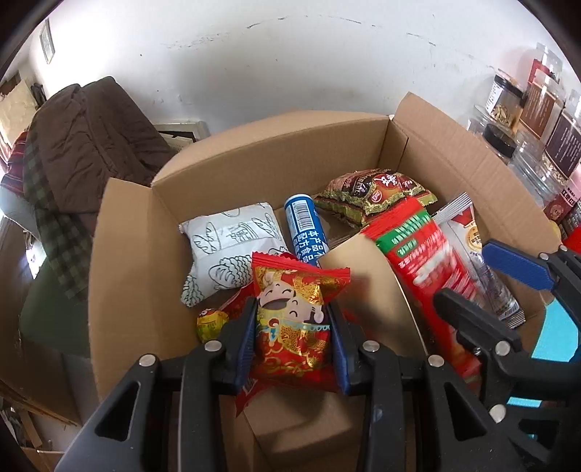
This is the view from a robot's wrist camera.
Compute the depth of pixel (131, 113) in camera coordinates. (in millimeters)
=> Pixel (131, 113) is at a depth of 402 mm.
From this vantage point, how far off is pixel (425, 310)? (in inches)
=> In this image, the depth of pixel (425, 310) is roughly 4.1 in.
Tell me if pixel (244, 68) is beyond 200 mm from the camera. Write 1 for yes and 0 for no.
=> 1
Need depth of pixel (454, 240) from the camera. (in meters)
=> Pixel (454, 240) appears at a camera distance of 0.128 m.
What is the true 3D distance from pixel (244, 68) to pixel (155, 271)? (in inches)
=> Pixel (244, 68) and pixel (155, 271) are 19.2 in apart.
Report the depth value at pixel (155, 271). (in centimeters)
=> The camera is separated from pixel (155, 271) by 11.3 cm.
